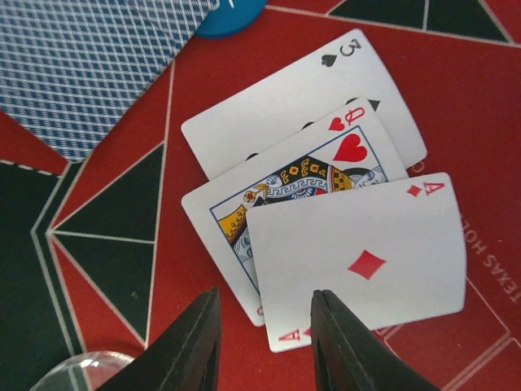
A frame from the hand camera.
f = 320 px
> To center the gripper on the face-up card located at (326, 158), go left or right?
right
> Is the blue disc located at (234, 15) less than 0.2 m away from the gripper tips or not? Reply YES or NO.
YES
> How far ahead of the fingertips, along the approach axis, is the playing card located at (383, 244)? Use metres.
0.04 m
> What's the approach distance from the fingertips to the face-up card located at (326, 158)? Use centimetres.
5 cm
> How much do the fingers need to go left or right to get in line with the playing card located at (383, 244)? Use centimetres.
right by 5 cm
